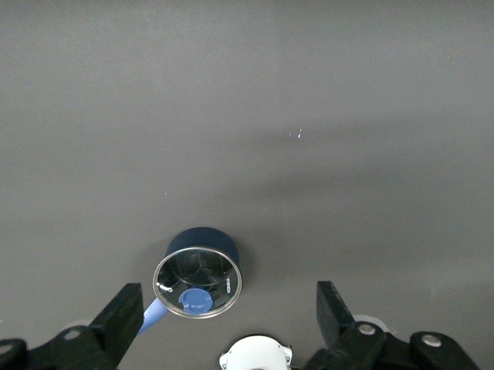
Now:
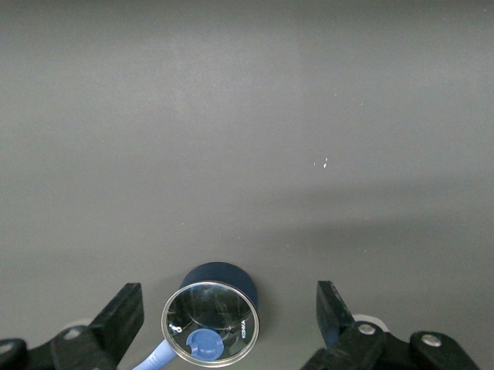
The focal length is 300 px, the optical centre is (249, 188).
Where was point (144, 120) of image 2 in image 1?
[120, 93]
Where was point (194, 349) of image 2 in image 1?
[185, 306]
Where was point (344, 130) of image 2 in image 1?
[317, 102]
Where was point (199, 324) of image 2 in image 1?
[187, 283]
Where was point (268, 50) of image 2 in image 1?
[245, 20]
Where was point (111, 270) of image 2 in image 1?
[98, 240]
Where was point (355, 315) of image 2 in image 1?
[324, 266]
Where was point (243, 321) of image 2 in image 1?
[228, 278]
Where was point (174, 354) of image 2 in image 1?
[165, 310]
